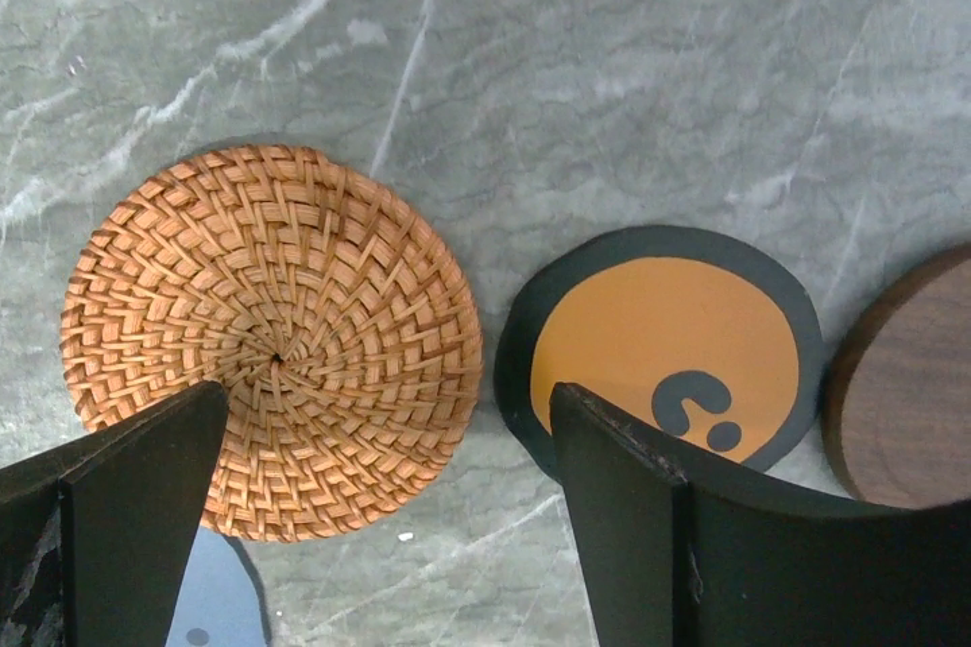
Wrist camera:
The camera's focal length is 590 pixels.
Q1. Which side edge of the image is the light blue disc coaster located at [219, 616] not close to, left or right?
A1. right

Q2. If the dark brown coaster located at [897, 411] were pushed sideways toward the image's nearest edge, would it go right or left?
A2. right

